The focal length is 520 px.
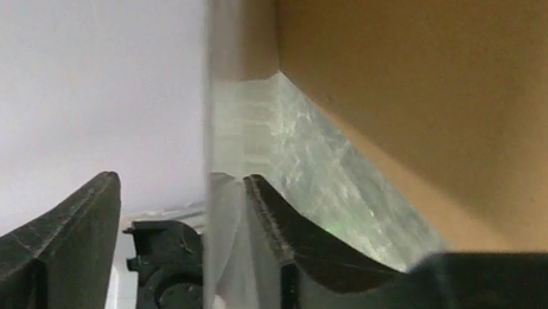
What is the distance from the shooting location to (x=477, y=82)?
20.1 cm

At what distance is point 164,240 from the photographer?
43.7 centimetres

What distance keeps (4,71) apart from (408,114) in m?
0.491

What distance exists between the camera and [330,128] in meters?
0.347

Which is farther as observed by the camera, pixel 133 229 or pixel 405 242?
pixel 133 229

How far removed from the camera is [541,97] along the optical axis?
0.176 m

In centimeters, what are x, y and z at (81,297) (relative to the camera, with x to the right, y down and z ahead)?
(-3.6, 2.7, 9.3)

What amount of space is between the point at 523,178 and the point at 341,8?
0.459 ft

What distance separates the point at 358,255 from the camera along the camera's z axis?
9.1cm

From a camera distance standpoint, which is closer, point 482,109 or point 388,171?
point 482,109

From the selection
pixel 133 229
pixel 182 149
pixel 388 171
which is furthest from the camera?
pixel 182 149

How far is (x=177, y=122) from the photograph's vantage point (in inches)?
28.26

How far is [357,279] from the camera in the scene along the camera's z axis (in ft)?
0.251

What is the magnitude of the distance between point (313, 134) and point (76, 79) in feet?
1.186

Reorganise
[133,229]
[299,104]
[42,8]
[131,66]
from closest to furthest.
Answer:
[299,104] → [133,229] → [42,8] → [131,66]

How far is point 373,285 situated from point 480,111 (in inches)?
5.79

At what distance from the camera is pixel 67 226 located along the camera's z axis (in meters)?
0.095

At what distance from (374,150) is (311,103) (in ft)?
0.279

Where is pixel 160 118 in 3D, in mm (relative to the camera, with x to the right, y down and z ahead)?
(-159, -49, 701)

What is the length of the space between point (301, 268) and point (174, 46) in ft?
1.922

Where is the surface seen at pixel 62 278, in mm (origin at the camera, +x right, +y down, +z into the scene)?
(-34, 20, 81)

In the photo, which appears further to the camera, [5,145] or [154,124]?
[154,124]

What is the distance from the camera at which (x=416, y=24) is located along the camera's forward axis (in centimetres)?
22.8
